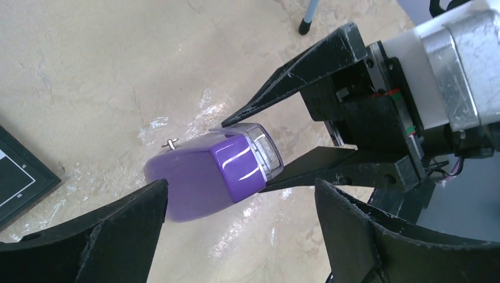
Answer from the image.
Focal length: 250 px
Q1. What's the depth of the purple bottle near (217, 169) in this frame?
A. 33.8 cm B. 15.6 cm C. 73.1 cm D. 158.1 cm
A1. B.

Q2. The purple bottle near (217, 169) sideways from the fingers: how far?
A2. left by 1.4 cm

